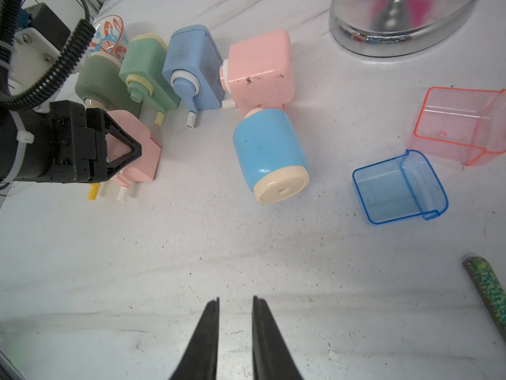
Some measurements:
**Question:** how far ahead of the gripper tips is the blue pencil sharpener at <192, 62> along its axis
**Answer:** about 22.1 centimeters

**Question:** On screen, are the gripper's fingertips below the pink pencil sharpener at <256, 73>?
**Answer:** yes

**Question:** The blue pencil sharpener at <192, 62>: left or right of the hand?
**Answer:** left

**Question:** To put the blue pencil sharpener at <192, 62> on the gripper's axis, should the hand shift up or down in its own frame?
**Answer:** up

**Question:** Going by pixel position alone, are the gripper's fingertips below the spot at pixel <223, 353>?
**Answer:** no

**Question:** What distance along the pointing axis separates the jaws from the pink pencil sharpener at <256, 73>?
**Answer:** about 17.4 centimeters

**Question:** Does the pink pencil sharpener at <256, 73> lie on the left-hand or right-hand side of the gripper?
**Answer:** right

